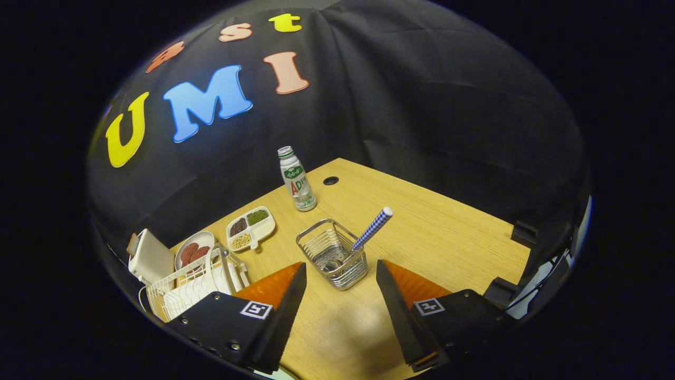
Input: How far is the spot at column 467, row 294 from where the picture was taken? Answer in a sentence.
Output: The camera is separated from the spot at column 467, row 294 by 6.3 cm.
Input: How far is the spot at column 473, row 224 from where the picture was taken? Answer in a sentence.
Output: The camera is separated from the spot at column 473, row 224 by 28.6 cm.
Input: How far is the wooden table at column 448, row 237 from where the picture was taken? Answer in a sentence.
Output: The camera is separated from the wooden table at column 448, row 237 by 27.9 cm.
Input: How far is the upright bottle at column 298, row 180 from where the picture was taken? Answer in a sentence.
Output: The camera is separated from the upright bottle at column 298, row 180 by 39.5 cm.
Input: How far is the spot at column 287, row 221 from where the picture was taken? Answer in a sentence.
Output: The camera is separated from the spot at column 287, row 221 by 43.9 cm.
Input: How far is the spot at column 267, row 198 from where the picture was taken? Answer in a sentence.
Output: The camera is separated from the spot at column 267, row 198 by 57.3 cm.
